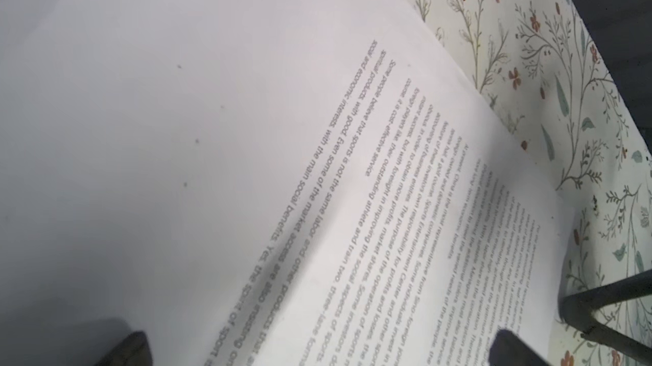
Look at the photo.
> In the eye-in-hand camera, how far vertically is the loose sheet at x=199, y=114 from the gripper's approach line, in inches? Count up as positive.
+1.9
> With respect to the gripper, is the loose sheet at x=199, y=114 located on the left or on the right?
left
> Compute the distance along the gripper's forward axis from the finger tips to the loose sheet at x=199, y=114. Answer in inches.
1.8
